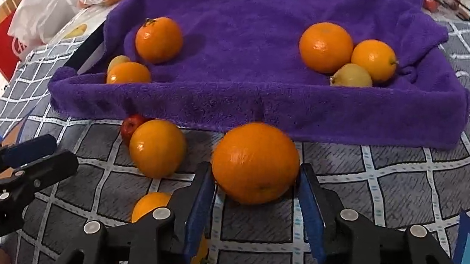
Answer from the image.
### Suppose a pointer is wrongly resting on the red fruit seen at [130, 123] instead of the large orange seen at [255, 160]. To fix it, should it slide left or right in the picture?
right

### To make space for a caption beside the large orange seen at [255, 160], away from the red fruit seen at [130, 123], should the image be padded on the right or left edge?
right

